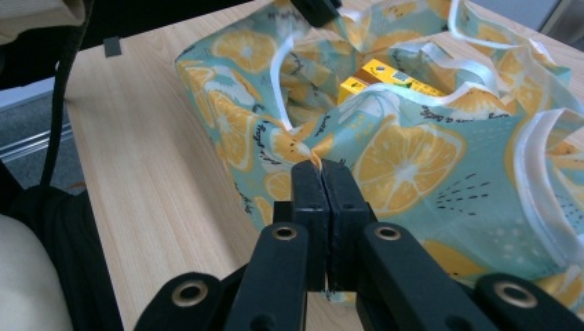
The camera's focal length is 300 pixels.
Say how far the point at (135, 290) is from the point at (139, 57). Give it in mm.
307 millimeters
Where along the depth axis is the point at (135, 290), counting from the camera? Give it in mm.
214 millimeters
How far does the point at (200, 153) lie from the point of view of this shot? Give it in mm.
292 millimeters
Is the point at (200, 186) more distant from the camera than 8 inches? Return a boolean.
true
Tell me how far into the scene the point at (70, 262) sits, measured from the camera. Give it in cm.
27.5 centimeters
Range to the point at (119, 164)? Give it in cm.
28.4 centimeters
